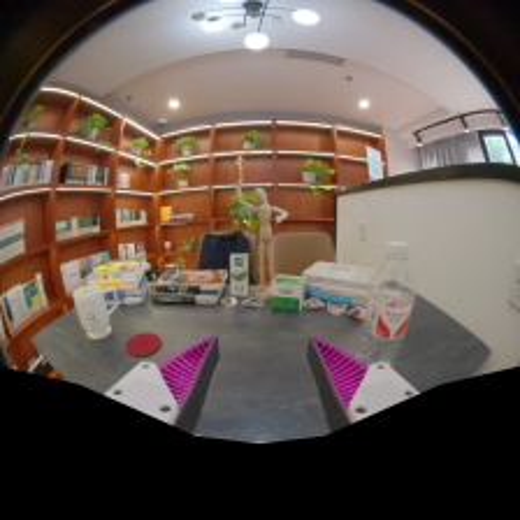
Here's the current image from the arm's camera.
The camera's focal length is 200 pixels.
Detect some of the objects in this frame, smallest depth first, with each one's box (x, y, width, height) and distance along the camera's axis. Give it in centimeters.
1. clear plastic bottle: [355, 241, 61, 123], 20.1 cm
2. red round coaster: [125, 332, 37, 26], 35.0 cm
3. green and white box: [272, 274, 34, 37], 51.7 cm
4. green and white box: [230, 253, 18, 44], 60.3 cm
5. brown chair: [274, 232, 63, 44], 122.2 cm
6. brown chair: [200, 232, 58, 51], 123.3 cm
7. potted green plant: [130, 137, 21, 35], 181.7 cm
8. potted green plant: [241, 130, 21, 19], 217.1 cm
9. potted green plant: [172, 137, 28, 19], 217.3 cm
10. potted green plant: [302, 158, 32, 42], 221.1 cm
11. potted green plant: [167, 162, 23, 26], 231.5 cm
12. potted green plant: [230, 193, 30, 37], 235.5 cm
13. wooden bookshelf: [0, 86, 388, 283], 238.5 cm
14. potted green plant: [174, 237, 23, 32], 257.6 cm

